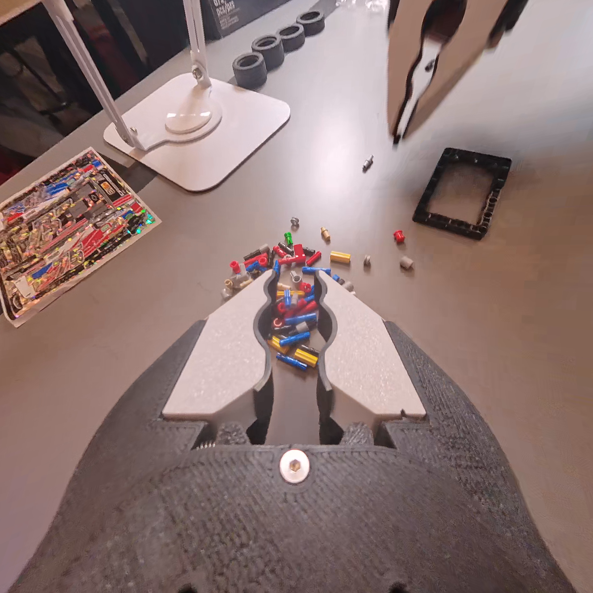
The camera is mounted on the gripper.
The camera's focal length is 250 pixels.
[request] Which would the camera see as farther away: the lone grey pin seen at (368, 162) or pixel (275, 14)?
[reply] pixel (275, 14)
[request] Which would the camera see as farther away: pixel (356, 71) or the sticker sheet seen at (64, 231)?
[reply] pixel (356, 71)
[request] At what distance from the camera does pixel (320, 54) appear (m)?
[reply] 0.350 meters
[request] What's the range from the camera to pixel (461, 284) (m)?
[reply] 0.187 meters
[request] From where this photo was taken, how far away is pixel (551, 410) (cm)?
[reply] 14.8 centimeters
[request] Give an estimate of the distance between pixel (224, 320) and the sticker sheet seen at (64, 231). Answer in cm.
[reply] 30.4 centimeters
